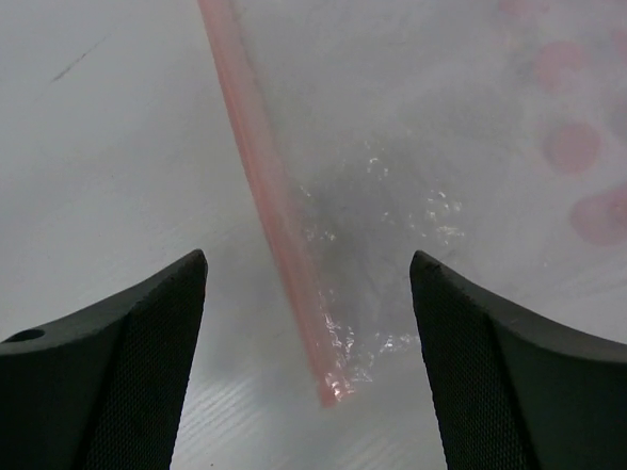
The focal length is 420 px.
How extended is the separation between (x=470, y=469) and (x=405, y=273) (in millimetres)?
128

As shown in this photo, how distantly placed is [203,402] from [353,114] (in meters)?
0.173

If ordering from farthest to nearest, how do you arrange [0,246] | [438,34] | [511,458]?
[438,34] > [0,246] > [511,458]

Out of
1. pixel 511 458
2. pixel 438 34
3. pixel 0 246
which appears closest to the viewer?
pixel 511 458

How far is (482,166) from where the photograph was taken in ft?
0.770

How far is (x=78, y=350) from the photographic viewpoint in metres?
0.070

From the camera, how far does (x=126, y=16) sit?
24.3 centimetres

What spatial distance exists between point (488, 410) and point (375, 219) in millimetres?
145

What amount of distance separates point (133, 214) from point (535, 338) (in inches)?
7.85

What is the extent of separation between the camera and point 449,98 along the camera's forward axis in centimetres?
24.3

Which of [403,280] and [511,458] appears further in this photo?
[403,280]

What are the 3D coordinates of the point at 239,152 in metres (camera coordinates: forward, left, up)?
(0.228, 0.042, 0.047)

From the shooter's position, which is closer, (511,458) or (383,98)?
(511,458)

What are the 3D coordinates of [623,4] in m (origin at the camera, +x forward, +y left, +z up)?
(0.263, -0.197, 0.146)

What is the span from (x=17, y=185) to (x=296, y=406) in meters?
0.187

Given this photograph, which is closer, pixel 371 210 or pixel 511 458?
pixel 511 458

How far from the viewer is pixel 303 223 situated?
0.727 feet

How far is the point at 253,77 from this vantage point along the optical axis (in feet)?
0.783

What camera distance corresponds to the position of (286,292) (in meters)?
0.214

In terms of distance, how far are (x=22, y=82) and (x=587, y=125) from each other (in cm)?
32.8

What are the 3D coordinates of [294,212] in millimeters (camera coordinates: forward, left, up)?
(223, 11, 13)

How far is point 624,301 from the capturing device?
223 millimetres

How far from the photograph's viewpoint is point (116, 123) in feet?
0.748
